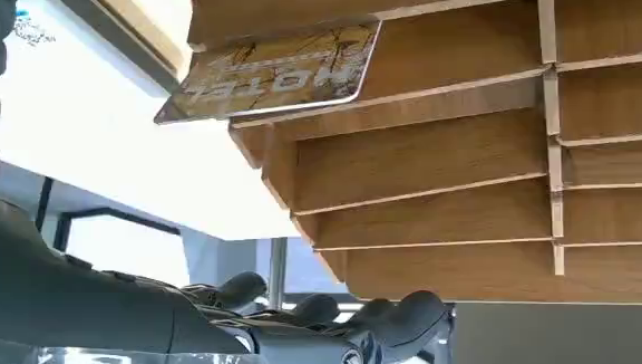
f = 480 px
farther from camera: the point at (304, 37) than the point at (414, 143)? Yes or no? No
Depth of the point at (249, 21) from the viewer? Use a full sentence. The point at (249, 21) appears at a camera distance of 141 mm.
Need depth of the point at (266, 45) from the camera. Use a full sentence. The camera depth at the point at (266, 45) is 137 mm.
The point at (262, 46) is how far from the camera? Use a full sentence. The point at (262, 46) appears at a camera distance of 138 mm.
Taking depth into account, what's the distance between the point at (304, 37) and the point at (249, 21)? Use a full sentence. The vector from the point at (304, 37) to the point at (249, 21) has a length of 19 mm.
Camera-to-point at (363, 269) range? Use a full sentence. The z-distance from the camera to the point at (363, 269) is 238 mm.
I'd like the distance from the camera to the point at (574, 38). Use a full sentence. In this image, the depth of the point at (574, 38) is roughly 128 mm.
